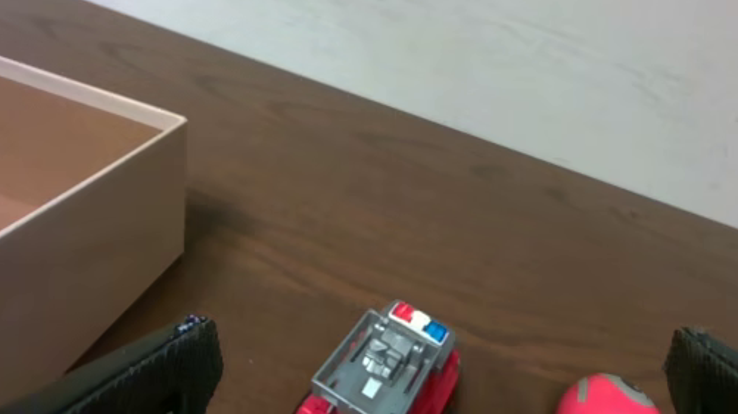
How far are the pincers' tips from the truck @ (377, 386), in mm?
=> The gap is 113 millimeters.
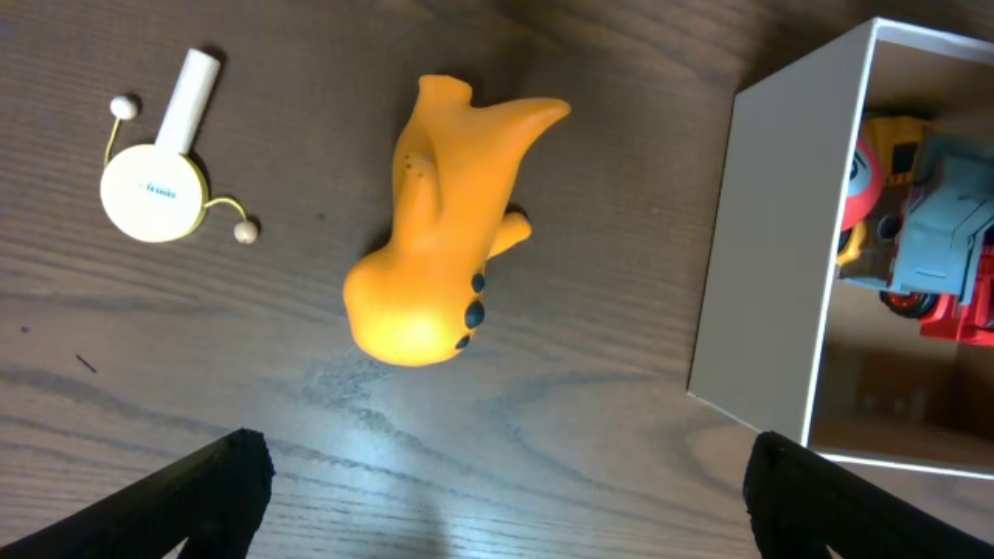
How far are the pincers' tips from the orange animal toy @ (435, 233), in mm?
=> The gap is 141 millimeters.
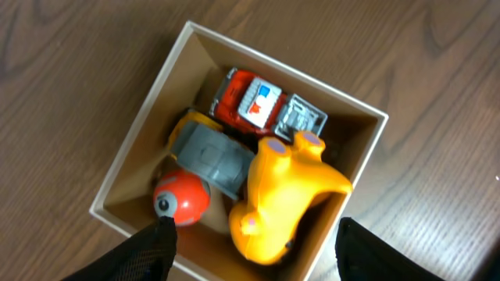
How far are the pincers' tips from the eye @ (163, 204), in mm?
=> The gap is 163 millimeters.
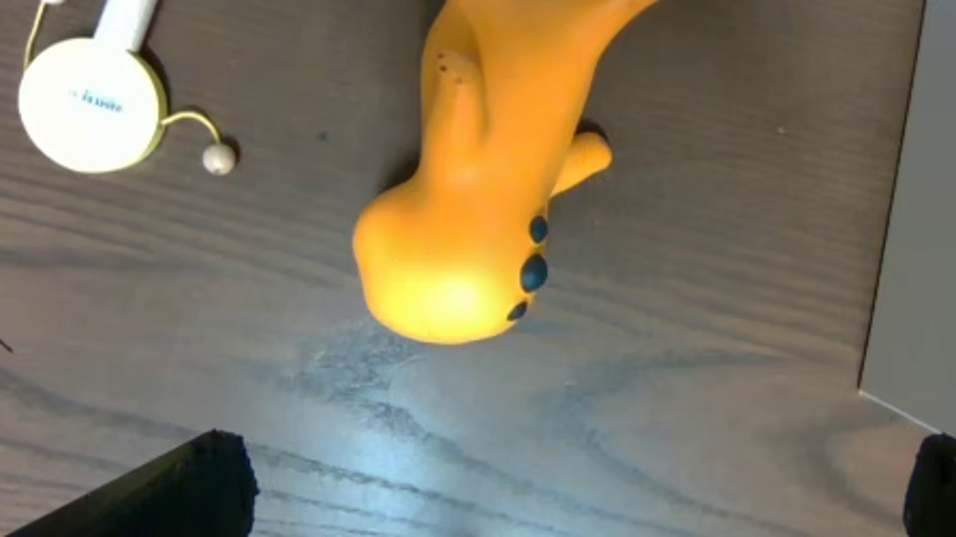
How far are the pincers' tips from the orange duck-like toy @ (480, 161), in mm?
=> The gap is 141 millimeters.
